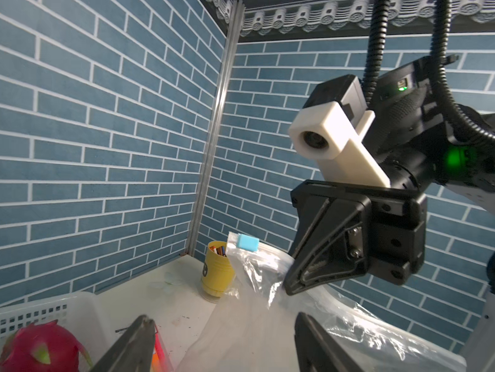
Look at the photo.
Prompt: Say whether the green light at (455, 157) is less than 40 centimeters from the pincer tips. Write 1 for yes and 0 for no.
Response: 1

